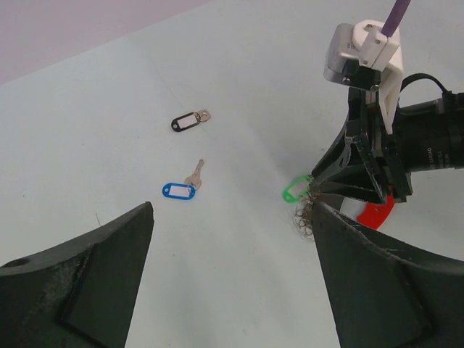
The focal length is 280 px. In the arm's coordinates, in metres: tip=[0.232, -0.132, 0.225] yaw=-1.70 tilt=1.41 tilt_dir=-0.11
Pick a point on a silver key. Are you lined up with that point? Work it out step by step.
Silver key: pixel (193, 180)
Going straight down, the gripper lands at: (250, 282)
Error right in the picture ≈ -0.077 m
Error up in the picture ≈ 0.141 m
Picture right, in the arm's axes = (cos(yaw), sin(yaw)) = (cos(-1.70), sin(-1.70)) = (-0.129, -0.992)
Picture up, in the arm's axes = (-sin(yaw), cos(yaw)) = (0.992, -0.129)
Move = error right × picture right + error up × picture up = -0.077 × (-0.129, -0.992) + 0.141 × (0.992, -0.129) = (0.150, 0.058) m
New position = tip + move = (0.232, -0.132) + (0.150, 0.058) = (0.382, -0.074) m
Length of the move = √(0.150² + 0.058²) = 0.161 m
Lined up (within 0.02 m)? 0.161 ≥ 0.02, so no
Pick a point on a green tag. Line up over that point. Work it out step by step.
Green tag: pixel (299, 188)
Going straight down, the gripper lands at: (250, 282)
Error right in the picture ≈ 0.072 m
Error up in the picture ≈ 0.123 m
Picture right, in the arm's axes = (cos(yaw), sin(yaw)) = (cos(-1.70), sin(-1.70)) = (-0.129, -0.992)
Picture up, in the arm's axes = (-sin(yaw), cos(yaw)) = (0.992, -0.129)
Move = error right × picture right + error up × picture up = 0.072 × (-0.129, -0.992) + 0.123 × (0.992, -0.129) = (0.113, -0.087) m
New position = tip + move = (0.232, -0.132) + (0.113, -0.087) = (0.345, -0.219) m
Length of the move = √(0.113² + (-0.087)²) = 0.143 m
Already lined up (within 0.02 m)? 0.143 ≥ 0.02, so no
